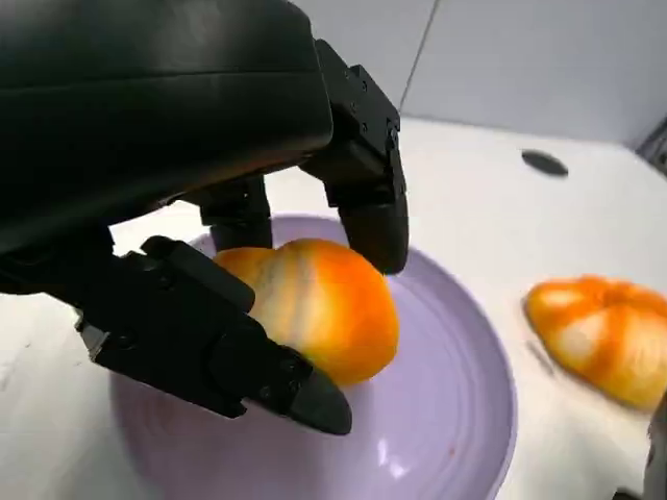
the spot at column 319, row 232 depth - 0.263 m
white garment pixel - not in view
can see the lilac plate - yes
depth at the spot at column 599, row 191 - 0.422 m
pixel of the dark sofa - dark sofa not visible
